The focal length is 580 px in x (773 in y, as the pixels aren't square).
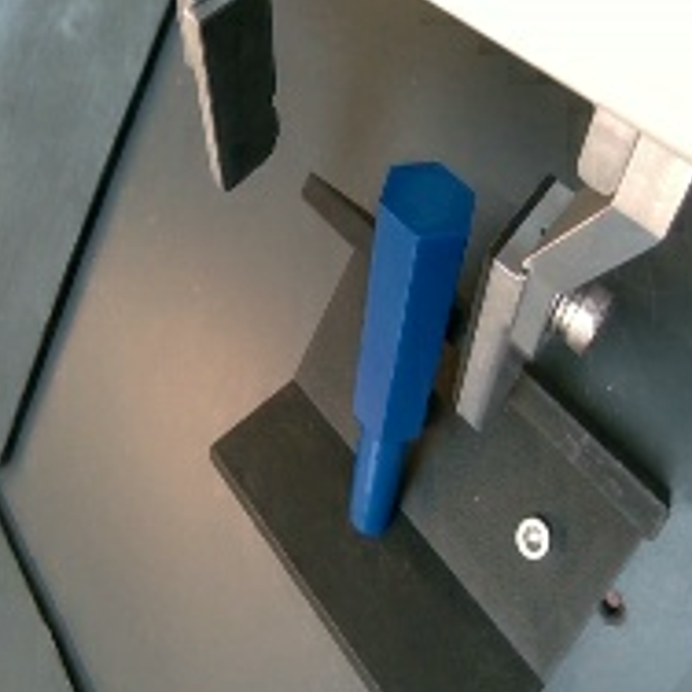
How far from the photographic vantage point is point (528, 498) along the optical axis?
0.181 meters

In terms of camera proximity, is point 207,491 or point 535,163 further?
point 207,491

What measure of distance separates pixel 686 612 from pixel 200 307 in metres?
0.205

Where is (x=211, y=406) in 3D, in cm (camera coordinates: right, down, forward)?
(-6.1, 2.1, 25.7)

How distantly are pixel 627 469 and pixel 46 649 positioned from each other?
0.959 ft

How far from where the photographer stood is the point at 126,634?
0.274 metres

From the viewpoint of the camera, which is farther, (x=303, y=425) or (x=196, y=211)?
(x=196, y=211)

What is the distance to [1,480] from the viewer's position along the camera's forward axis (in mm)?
336

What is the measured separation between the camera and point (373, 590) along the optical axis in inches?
7.23

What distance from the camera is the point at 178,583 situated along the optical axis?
0.852ft

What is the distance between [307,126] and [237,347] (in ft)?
0.252

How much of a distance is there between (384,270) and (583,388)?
0.086 m

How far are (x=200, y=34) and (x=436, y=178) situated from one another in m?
0.062

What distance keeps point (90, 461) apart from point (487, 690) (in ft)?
0.721

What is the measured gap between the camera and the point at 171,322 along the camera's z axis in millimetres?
273

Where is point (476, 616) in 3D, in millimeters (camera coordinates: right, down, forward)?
(42, 66, 184)

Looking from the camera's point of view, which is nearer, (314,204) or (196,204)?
(314,204)

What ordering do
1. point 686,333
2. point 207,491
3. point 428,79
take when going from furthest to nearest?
point 207,491, point 428,79, point 686,333

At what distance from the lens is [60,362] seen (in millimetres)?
314

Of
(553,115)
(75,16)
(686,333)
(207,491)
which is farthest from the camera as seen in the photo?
(75,16)

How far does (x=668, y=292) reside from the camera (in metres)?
0.173

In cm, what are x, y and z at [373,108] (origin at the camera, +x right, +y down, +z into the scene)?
(1.1, -6.9, 22.7)

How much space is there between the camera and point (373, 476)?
17.7 centimetres
